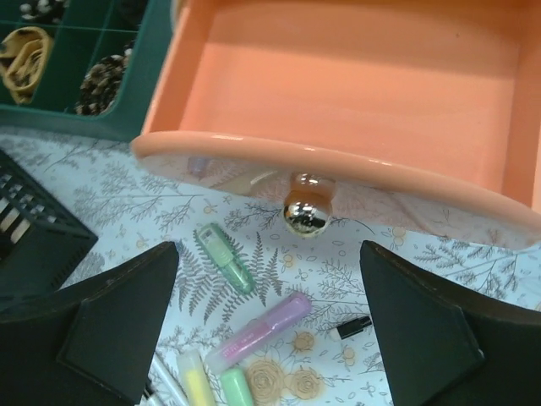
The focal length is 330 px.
- If the yellow highlighter at <194, 381> were pushed toward the right edge of the photo, would it get horizontally farther from the pink highlighter at <292, 309>?
- no
- In the camera image, which way should you move to go from the yellow highlighter at <194, 381> toward the pink highlighter at <292, 309>, left or right?
- right
